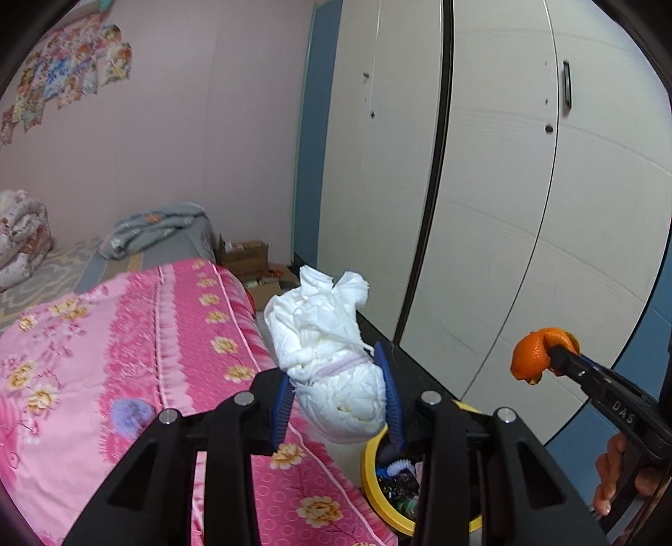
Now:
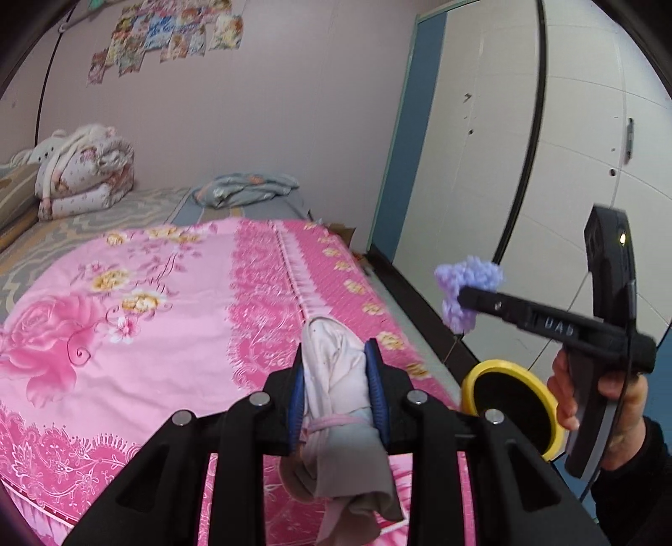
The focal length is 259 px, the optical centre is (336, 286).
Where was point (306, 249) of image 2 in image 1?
[181, 303]
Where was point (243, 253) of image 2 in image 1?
[120, 322]
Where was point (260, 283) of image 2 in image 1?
[128, 362]
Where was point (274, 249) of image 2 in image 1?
[148, 311]
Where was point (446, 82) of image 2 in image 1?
[343, 66]
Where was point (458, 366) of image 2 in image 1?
hidden
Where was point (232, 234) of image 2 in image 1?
[118, 296]
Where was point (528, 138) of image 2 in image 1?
[437, 107]
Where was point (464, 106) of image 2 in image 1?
[364, 88]
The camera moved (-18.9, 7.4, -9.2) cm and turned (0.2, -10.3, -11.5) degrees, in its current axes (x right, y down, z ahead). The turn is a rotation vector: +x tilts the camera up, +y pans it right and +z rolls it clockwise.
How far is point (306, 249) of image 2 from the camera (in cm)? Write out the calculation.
In image 1: (181, 303)
Lens distortion: too large to triangulate
Depth ≈ 69.3 cm
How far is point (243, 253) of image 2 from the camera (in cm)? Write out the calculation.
In image 1: (120, 322)
Lens distortion: too large to triangulate
Depth ≈ 61.4 cm
